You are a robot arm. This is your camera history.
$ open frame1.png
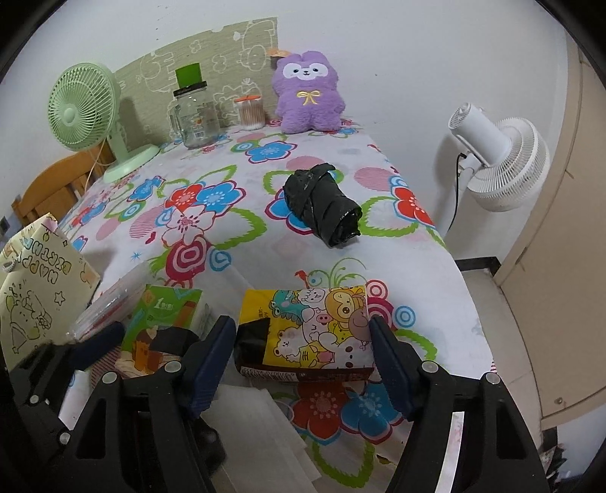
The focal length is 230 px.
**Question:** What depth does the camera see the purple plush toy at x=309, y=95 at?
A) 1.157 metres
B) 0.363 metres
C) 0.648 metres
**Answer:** B

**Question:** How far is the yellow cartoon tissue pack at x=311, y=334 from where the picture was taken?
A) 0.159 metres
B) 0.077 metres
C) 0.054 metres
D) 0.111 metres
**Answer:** D

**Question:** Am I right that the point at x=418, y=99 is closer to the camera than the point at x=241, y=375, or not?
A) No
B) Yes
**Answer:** A

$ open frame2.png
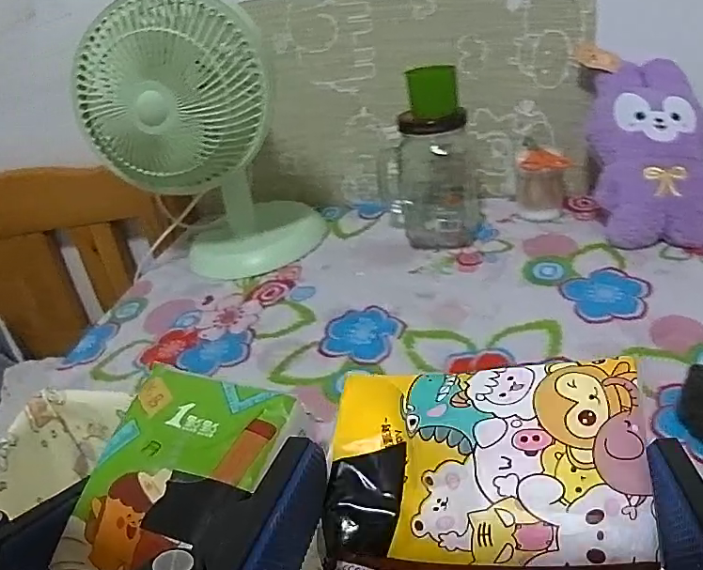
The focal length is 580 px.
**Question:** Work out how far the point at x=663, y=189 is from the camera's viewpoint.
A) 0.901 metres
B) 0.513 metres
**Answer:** B

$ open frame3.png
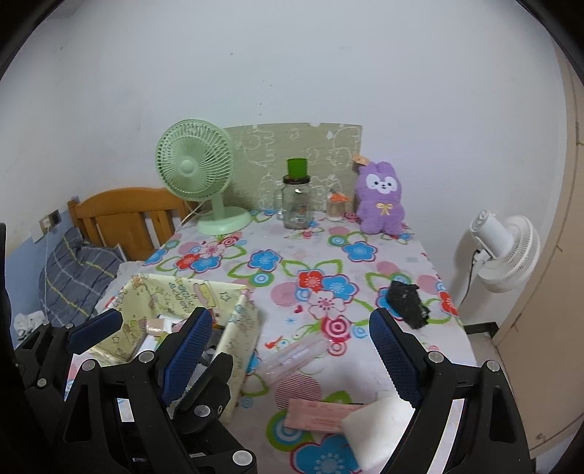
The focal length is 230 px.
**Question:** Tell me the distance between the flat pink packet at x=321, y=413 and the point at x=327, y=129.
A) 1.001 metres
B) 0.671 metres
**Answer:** B

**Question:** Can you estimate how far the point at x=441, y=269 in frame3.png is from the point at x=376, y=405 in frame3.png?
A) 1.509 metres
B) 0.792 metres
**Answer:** B

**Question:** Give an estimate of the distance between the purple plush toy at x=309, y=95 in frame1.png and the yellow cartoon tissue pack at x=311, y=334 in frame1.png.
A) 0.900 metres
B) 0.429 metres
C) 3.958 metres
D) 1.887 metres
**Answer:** B

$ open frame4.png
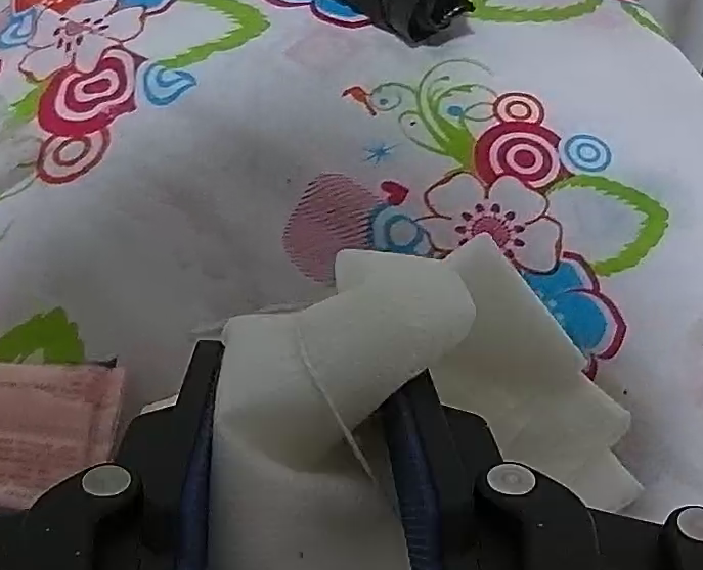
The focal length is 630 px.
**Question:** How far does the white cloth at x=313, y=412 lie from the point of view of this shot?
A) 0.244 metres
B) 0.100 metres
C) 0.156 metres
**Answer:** B

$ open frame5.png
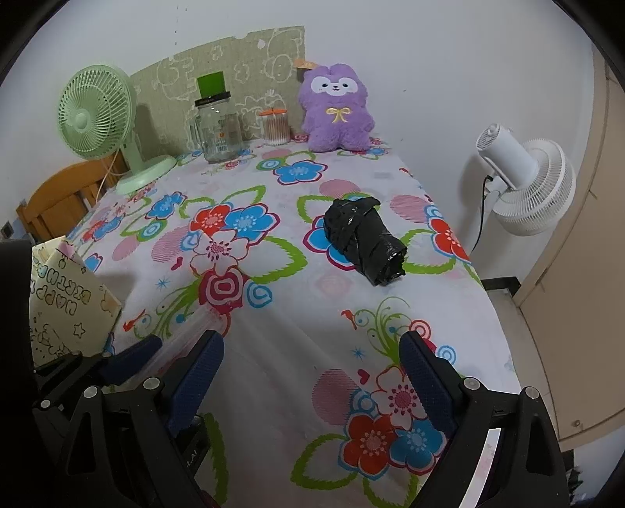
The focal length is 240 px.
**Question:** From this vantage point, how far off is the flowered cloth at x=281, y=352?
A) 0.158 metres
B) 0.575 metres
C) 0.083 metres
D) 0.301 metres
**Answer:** A

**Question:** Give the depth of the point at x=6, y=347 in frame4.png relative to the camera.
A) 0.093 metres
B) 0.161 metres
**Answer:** B

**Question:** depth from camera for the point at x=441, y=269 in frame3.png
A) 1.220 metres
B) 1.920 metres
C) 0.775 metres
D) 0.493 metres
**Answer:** C

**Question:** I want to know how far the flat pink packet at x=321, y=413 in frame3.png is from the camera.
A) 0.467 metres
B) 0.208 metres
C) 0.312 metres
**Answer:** B

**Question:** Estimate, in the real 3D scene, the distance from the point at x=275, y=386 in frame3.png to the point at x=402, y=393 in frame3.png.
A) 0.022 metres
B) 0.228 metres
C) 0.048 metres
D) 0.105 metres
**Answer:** B

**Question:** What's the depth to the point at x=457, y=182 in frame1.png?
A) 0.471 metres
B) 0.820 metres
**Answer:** A

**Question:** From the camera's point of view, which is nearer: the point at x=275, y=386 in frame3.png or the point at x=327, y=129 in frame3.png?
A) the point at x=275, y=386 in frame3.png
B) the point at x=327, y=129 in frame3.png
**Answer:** A

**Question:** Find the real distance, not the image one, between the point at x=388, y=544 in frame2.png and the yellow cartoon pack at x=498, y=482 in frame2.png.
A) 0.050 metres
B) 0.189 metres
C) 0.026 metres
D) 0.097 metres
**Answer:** C

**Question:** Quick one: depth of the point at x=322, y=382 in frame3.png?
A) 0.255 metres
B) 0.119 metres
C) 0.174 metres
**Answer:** A

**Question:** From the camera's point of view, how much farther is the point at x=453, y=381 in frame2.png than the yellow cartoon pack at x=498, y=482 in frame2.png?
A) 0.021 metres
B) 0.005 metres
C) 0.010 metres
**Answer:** A

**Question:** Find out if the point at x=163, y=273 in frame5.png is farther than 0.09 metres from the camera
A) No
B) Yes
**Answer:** B

